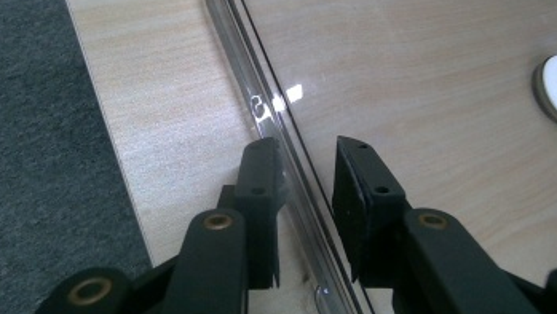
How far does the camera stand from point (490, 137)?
0.145 meters

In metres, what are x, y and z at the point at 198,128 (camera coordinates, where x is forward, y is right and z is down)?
(0.109, -0.025, -0.009)

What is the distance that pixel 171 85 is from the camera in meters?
0.110

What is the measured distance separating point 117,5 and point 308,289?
0.359 ft

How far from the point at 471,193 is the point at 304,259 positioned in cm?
7.4

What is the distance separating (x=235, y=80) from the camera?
117 mm

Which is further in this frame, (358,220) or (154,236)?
(154,236)

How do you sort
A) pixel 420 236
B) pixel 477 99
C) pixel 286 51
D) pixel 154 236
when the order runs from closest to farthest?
pixel 420 236 < pixel 154 236 < pixel 286 51 < pixel 477 99

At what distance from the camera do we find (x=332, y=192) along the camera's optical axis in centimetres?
11.5

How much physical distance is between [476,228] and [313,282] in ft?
0.226

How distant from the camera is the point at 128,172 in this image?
0.331 feet

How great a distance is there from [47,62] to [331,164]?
2.634ft

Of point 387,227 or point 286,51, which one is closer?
point 387,227

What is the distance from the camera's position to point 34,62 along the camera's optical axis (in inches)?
27.67

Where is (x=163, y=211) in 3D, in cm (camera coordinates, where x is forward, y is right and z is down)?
(10.1, -3.4, 1.6)

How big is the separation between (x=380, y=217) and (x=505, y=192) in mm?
97

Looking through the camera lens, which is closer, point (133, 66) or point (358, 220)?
point (358, 220)

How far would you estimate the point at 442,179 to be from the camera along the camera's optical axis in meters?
0.132

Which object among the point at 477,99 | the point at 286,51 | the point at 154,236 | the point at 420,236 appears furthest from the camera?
the point at 477,99

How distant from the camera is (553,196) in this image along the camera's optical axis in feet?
0.483

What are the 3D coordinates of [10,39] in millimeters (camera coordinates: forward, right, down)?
(700, -560, -246)

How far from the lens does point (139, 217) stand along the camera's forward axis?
99 millimetres

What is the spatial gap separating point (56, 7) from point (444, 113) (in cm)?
87.7
